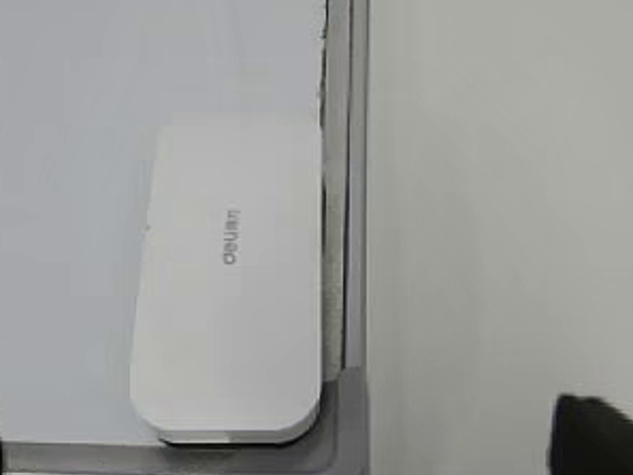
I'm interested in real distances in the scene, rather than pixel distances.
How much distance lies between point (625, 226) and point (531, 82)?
79 millimetres

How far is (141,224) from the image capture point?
1.305 feet

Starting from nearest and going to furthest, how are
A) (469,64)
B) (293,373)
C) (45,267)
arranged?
(293,373) < (45,267) < (469,64)

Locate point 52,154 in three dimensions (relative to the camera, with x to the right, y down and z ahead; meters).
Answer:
(-0.107, -0.033, 0.419)

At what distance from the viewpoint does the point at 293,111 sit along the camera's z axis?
1.411 feet

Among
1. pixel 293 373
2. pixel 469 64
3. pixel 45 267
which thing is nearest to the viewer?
pixel 293 373

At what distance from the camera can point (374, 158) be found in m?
0.42

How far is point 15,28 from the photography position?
45.9 centimetres

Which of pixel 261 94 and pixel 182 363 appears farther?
pixel 261 94

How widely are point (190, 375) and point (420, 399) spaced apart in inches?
3.27

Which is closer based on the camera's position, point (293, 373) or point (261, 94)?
point (293, 373)

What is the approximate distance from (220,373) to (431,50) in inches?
7.58

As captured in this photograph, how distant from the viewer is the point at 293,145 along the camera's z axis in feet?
1.29

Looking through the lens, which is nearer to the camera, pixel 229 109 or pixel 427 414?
pixel 427 414

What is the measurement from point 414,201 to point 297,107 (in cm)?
6.5

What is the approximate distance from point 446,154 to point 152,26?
14.3 cm

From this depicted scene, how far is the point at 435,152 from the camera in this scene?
42.1 centimetres

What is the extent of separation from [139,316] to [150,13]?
0.574ft

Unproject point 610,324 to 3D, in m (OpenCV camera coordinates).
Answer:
(0.104, 0.031, 0.376)

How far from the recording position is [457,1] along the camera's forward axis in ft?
1.54

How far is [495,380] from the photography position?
0.36m

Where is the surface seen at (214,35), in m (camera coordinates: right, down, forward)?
(-0.045, -0.088, 0.455)

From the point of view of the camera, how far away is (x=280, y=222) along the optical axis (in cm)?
37.1
